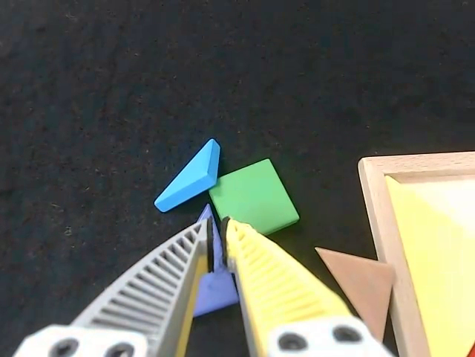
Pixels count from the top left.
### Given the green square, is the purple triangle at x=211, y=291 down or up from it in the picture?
down

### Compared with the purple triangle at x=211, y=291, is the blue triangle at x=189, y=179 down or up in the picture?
up

